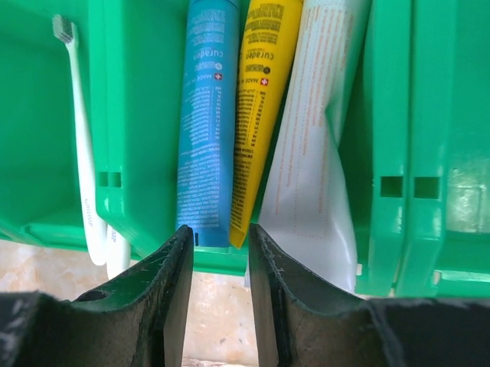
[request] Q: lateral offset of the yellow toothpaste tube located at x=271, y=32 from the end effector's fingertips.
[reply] 2.4cm to the right.
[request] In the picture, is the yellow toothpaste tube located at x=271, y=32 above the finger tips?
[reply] Yes.
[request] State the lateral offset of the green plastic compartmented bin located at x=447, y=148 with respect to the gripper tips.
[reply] About 6.9cm to the right, I think.
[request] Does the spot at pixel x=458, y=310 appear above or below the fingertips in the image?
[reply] In the image, the spot at pixel x=458, y=310 is below the fingertips.
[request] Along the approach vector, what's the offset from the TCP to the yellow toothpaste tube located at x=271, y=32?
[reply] About 7.9cm, forward only.
